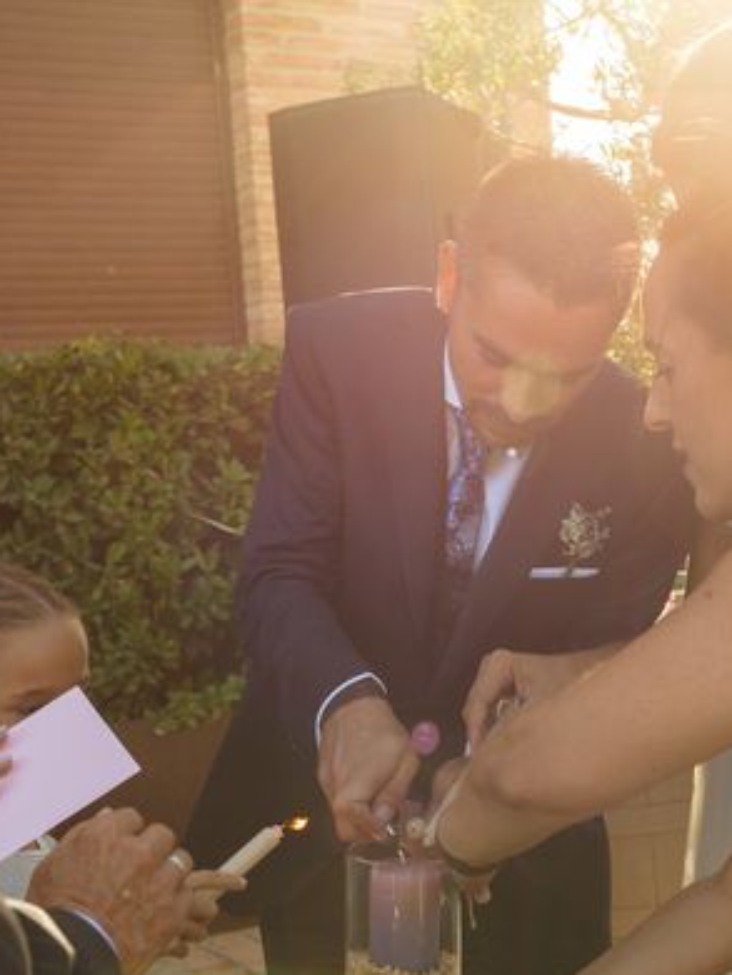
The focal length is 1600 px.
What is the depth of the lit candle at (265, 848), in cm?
215.0
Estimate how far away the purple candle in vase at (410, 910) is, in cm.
230.1
